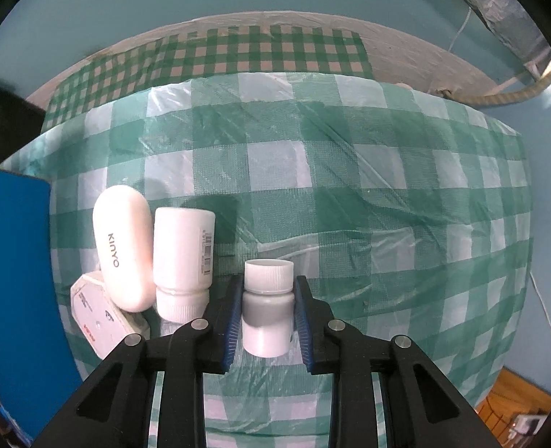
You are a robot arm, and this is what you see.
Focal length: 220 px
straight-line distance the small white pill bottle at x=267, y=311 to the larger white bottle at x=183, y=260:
2 in
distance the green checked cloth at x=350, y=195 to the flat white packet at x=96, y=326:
7 in
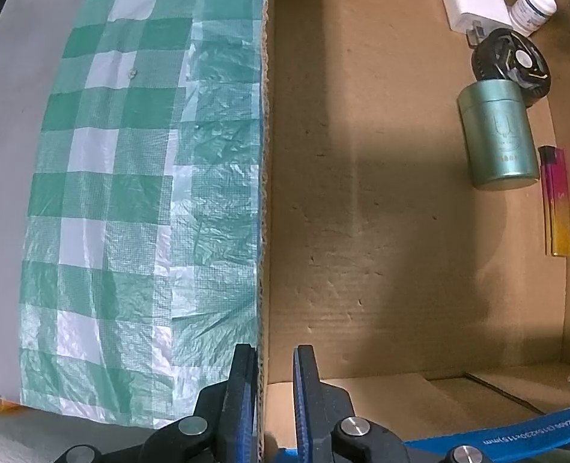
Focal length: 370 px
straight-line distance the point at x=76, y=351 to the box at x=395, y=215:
8 in
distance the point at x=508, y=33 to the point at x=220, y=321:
11 in
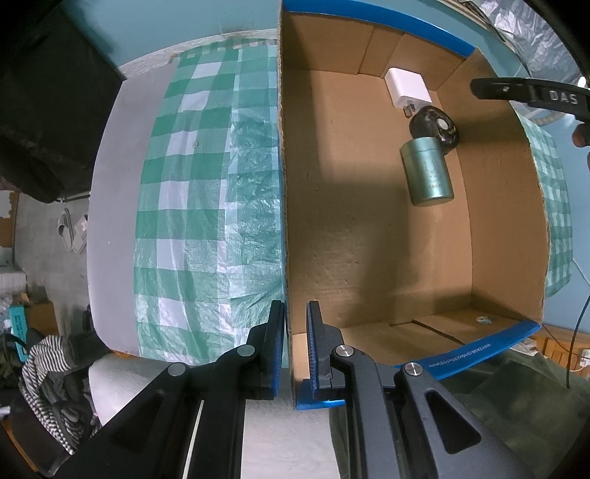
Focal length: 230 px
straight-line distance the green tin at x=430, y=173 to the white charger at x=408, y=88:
5 in
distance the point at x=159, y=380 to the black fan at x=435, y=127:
12 in
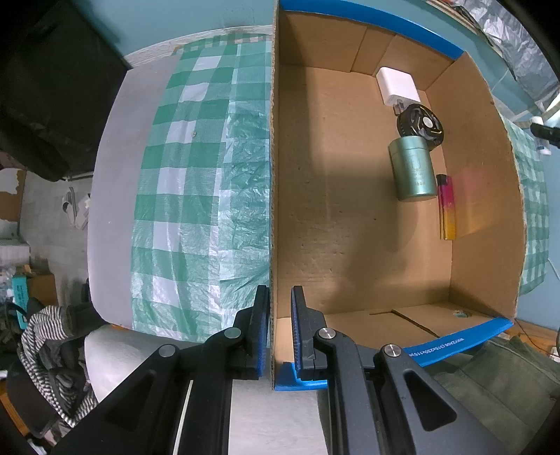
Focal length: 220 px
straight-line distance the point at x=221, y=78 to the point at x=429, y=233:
12 in
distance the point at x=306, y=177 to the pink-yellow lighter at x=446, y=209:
7 in
